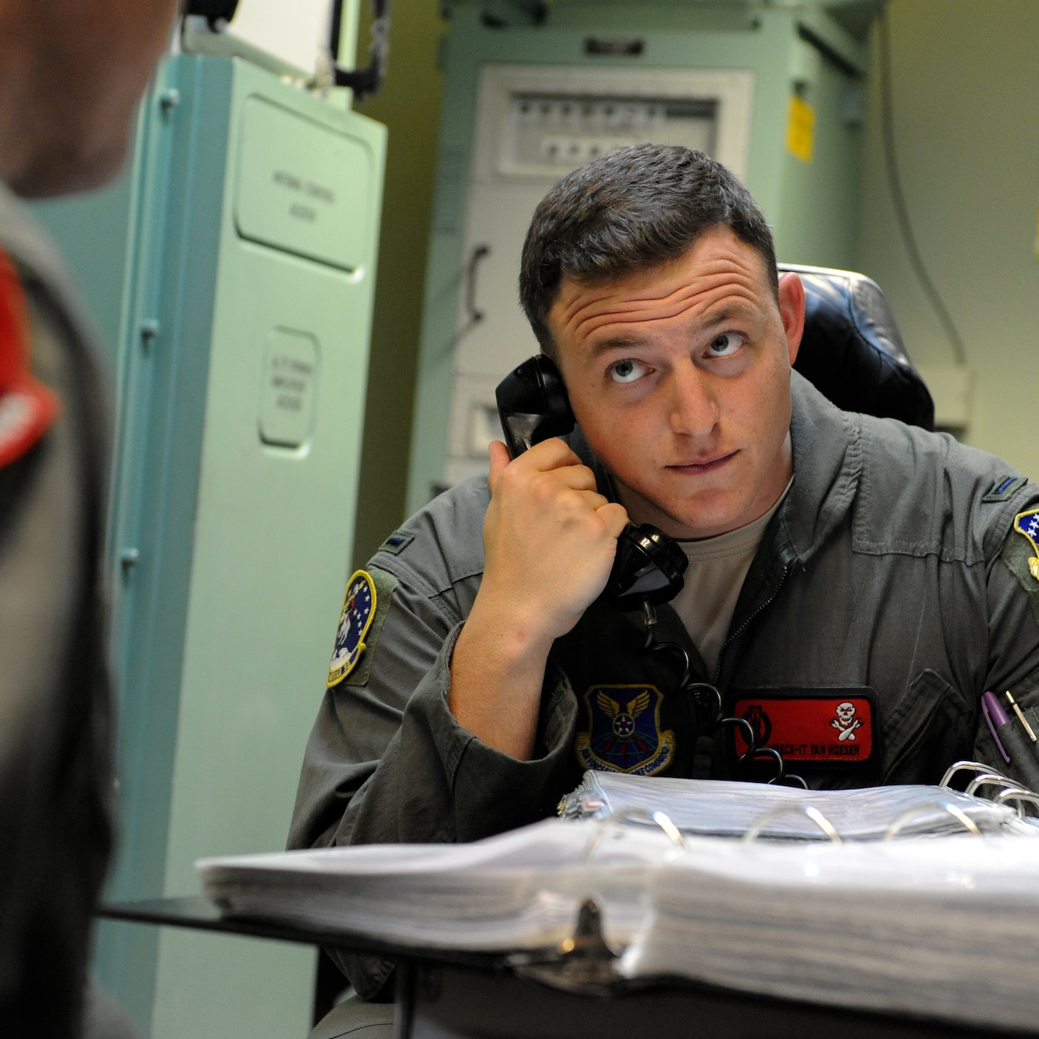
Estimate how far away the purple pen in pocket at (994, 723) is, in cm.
127.1
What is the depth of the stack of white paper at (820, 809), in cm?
91.1
